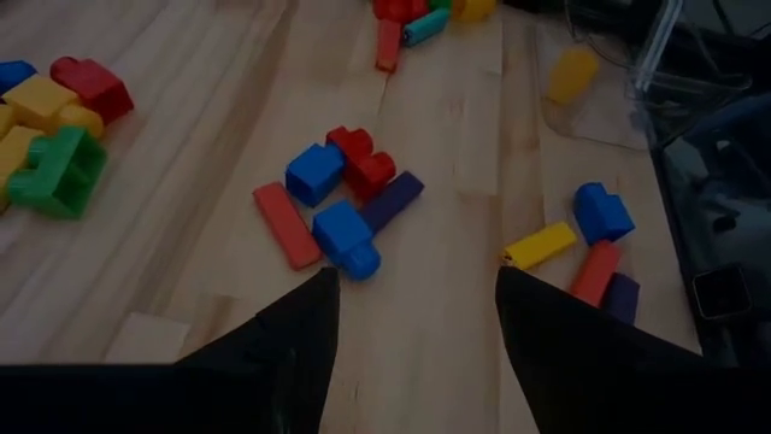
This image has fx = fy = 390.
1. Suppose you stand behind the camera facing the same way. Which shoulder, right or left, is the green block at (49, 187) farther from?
Right.
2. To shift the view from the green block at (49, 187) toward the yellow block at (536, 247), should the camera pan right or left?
Right.
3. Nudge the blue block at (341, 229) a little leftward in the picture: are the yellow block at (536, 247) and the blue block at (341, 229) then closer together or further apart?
Further apart.
